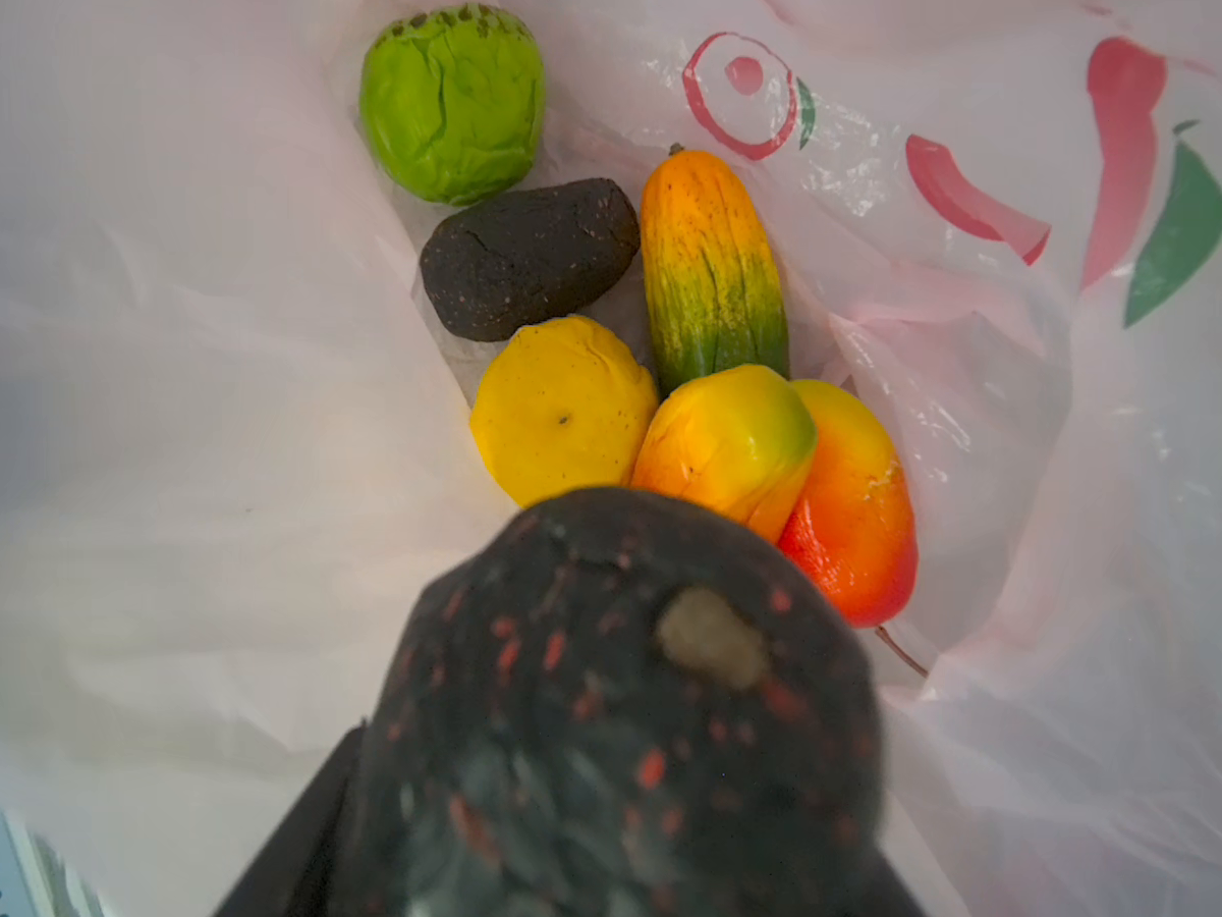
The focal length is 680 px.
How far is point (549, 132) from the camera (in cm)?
29.7
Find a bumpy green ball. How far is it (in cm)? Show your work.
Location: (453, 70)
Edges: (360, 104), (544, 104)
Span in pixels = 544 - 360 = 184 px
Real span ≈ 6.7 cm
Depth = focal length · real span / span in pixels = 680 · 6.7 / 184 = 24.8 cm
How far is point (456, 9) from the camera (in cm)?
24.7
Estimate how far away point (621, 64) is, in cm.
29.4
